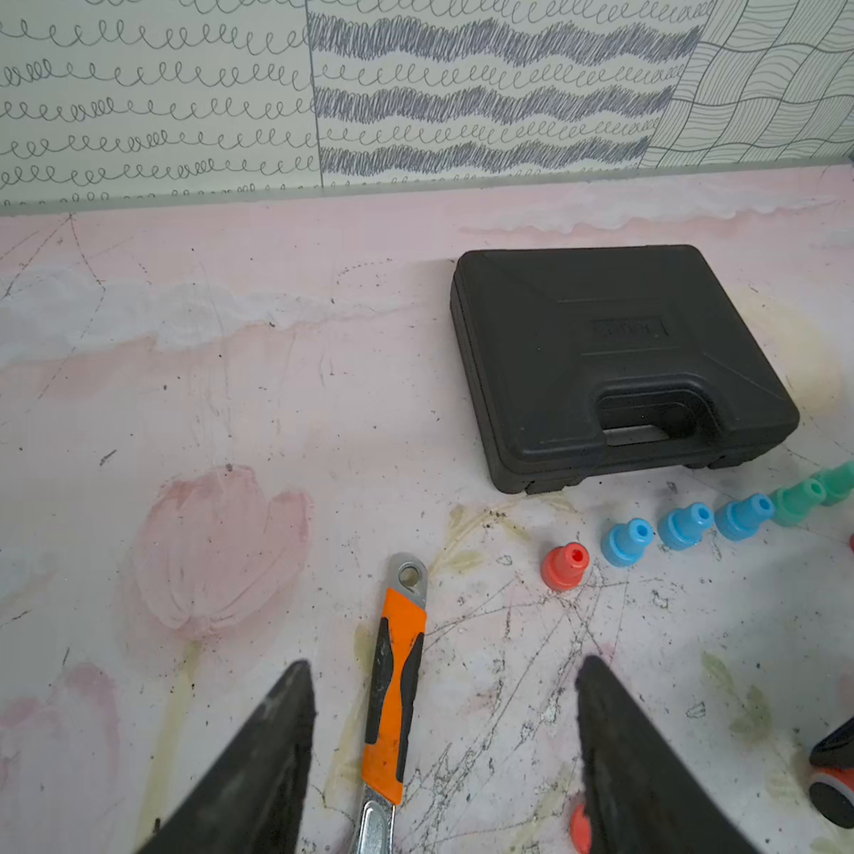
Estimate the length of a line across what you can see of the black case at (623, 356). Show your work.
Physical span ≈ 18.6 cm
Opposite edges: (608, 248), (639, 470)
Span in the image = sqrt((639 - 608)^2 + (470 - 248)^2) = 224 px
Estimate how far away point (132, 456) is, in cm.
33.8
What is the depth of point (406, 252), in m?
0.48
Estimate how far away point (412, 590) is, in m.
0.31
